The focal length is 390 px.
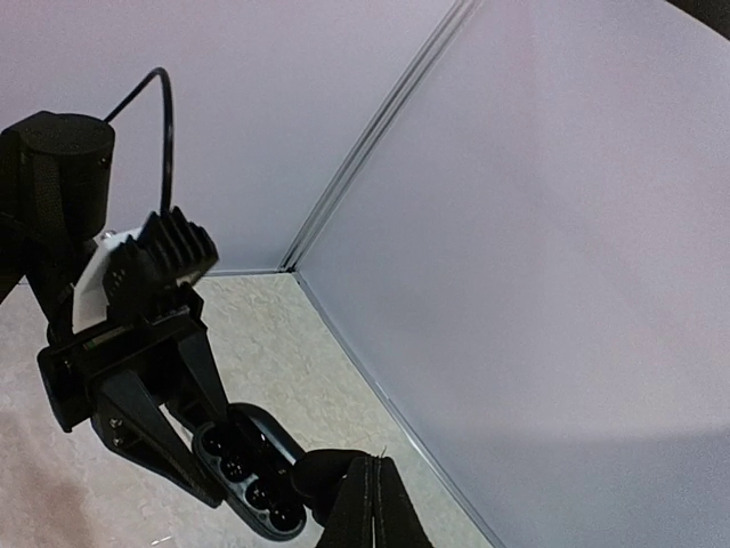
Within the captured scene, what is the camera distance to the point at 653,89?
1.508 feet

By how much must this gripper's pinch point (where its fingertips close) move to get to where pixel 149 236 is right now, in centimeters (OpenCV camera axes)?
(-7.5, -6.5, 2.5)

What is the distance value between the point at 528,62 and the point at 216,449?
0.726 m

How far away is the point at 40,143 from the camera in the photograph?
0.142 meters

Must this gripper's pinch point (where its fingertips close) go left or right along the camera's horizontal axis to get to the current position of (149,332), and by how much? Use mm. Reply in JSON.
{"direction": "left", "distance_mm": 110}

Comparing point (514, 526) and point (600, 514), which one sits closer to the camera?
point (600, 514)

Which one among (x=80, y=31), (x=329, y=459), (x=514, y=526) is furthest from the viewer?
(x=514, y=526)

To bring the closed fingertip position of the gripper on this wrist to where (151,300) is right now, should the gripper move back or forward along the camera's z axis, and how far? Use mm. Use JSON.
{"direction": "forward", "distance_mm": 36}

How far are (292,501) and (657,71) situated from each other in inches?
28.53

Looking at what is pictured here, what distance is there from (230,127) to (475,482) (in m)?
0.796

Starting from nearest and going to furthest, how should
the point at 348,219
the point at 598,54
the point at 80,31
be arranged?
1. the point at 80,31
2. the point at 598,54
3. the point at 348,219

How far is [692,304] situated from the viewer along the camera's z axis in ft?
1.460

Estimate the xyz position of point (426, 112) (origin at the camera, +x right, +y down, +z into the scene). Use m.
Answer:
(0.118, -0.318, 0.727)

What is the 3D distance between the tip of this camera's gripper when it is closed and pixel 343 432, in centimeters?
60.7

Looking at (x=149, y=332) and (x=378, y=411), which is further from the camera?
(x=378, y=411)

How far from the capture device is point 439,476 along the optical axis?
689mm

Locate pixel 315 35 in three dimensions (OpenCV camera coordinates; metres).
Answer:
(-0.084, -0.386, 0.553)

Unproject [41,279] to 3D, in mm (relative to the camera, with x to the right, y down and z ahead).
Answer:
(-198, 4, 180)

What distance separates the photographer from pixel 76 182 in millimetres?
158

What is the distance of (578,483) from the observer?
548 mm

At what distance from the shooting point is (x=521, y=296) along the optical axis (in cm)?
62.6

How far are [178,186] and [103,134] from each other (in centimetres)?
47.7

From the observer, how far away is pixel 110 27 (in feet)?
1.149

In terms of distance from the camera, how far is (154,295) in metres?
0.126

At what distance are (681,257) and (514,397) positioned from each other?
370 millimetres

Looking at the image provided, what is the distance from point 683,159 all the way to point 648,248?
154 mm

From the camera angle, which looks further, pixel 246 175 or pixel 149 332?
pixel 246 175
